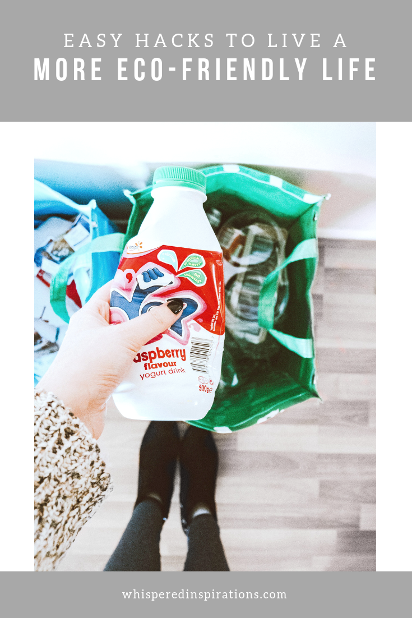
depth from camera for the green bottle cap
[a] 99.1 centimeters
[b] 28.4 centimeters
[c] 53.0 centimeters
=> [b] 28.4 centimeters
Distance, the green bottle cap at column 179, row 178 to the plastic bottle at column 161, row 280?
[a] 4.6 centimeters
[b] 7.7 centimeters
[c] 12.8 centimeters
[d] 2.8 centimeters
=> [b] 7.7 centimeters
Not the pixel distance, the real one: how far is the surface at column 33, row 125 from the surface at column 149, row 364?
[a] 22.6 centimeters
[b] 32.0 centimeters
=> [a] 22.6 centimeters
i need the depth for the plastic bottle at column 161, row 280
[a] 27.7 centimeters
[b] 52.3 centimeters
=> [a] 27.7 centimeters
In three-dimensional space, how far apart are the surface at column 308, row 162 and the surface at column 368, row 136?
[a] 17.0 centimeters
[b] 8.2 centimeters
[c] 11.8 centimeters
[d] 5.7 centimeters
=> [d] 5.7 centimeters
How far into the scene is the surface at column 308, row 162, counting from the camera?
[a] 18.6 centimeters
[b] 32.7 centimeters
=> [b] 32.7 centimeters
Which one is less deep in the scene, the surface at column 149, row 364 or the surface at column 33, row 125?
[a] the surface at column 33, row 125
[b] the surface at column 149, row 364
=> [b] the surface at column 149, row 364
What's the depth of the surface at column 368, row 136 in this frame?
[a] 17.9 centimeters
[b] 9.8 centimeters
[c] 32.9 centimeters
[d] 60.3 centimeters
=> [c] 32.9 centimeters
